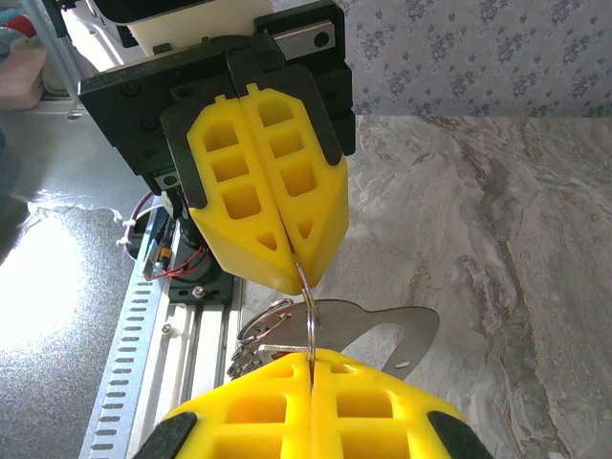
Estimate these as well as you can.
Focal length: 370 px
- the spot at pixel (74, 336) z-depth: 385 mm.
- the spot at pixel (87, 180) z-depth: 520 mm.
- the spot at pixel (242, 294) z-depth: 423 mm.
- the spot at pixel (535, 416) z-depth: 351 mm.
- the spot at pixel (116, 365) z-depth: 367 mm.
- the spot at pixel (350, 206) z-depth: 513 mm.
